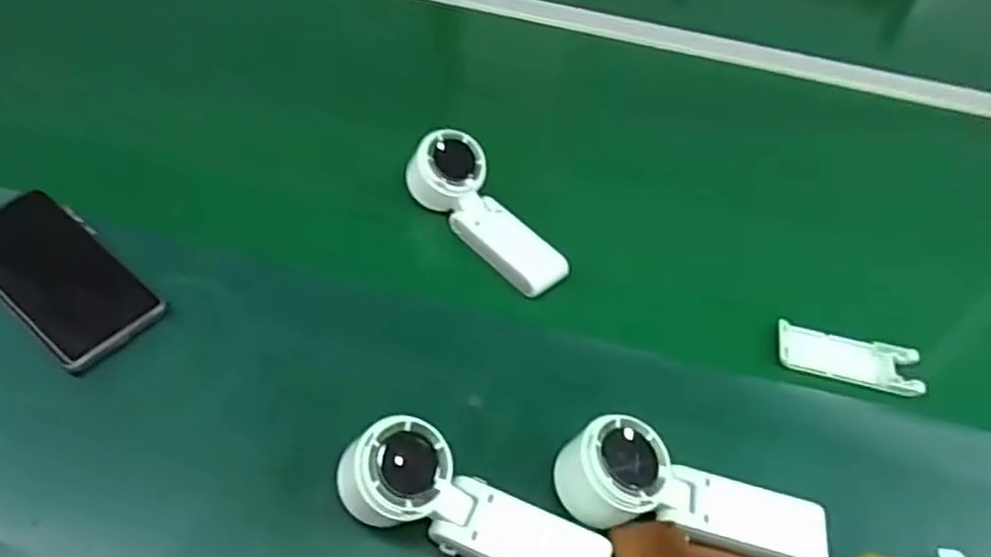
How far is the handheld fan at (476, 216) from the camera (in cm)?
59.1
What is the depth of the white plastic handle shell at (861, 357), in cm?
54.4
